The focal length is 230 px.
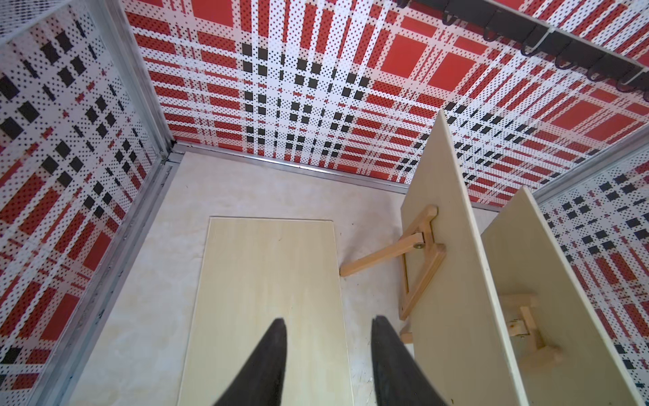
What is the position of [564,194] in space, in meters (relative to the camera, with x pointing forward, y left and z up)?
(0.749, -0.777, 0.021)

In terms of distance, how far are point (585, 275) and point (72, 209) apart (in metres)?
1.245

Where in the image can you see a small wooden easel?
(421, 253)

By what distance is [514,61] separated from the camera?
1.526 feet

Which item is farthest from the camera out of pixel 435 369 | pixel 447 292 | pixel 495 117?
pixel 495 117

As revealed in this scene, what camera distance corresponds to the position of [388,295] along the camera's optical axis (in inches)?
21.83

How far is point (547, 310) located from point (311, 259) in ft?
1.379

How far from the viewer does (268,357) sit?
7.1 cm

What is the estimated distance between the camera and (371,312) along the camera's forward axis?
1.717 ft

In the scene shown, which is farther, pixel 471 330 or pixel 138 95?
pixel 138 95

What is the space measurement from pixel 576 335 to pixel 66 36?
0.813 meters

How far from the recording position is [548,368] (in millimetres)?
345

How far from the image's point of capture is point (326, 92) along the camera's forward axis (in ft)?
1.736

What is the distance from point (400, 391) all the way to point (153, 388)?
49.6 centimetres

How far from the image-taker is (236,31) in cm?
42.3

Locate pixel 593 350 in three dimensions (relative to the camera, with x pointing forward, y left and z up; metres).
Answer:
(0.275, -0.321, -0.169)

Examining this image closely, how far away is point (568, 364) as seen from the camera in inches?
12.24

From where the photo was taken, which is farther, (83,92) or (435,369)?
(83,92)
